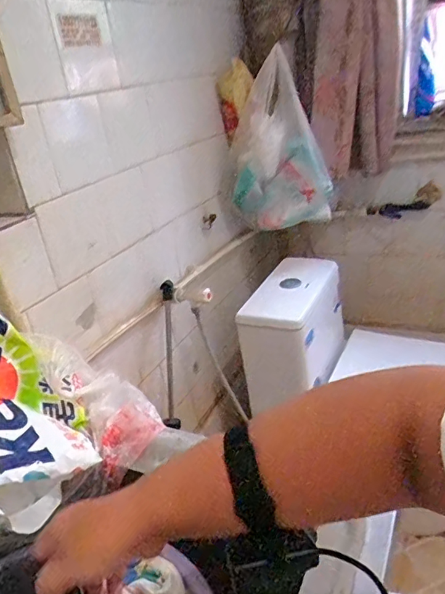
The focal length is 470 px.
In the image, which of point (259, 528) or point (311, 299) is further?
point (311, 299)

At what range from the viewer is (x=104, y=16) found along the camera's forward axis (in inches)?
30.80

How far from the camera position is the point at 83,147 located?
2.672 feet

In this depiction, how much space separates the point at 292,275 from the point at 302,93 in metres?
0.422

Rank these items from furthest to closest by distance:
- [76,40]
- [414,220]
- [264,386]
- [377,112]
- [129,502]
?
[414,220], [264,386], [377,112], [76,40], [129,502]

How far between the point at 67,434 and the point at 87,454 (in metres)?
0.039

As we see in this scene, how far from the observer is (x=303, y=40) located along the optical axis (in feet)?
3.353

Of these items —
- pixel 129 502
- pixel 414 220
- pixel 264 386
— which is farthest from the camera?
pixel 414 220

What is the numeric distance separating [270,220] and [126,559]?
919 mm

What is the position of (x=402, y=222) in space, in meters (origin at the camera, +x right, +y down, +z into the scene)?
(0.491, -0.203, 1.290)

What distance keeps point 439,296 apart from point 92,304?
3.604ft

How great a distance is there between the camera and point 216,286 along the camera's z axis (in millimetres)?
1210

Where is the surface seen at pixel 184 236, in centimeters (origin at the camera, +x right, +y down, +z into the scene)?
(-9.0, -14.5, 112.6)

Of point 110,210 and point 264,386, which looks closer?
point 110,210

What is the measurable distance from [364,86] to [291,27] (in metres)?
0.211

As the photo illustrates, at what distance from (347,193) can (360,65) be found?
13.87 inches

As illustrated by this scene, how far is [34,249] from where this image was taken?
0.750m

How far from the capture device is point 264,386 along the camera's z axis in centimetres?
115.7

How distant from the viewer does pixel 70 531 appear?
35.5 centimetres

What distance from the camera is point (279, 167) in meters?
1.048

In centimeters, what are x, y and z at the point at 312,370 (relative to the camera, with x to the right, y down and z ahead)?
(20.9, 17.2, 110.2)

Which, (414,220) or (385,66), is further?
(414,220)

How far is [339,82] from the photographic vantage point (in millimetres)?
1009
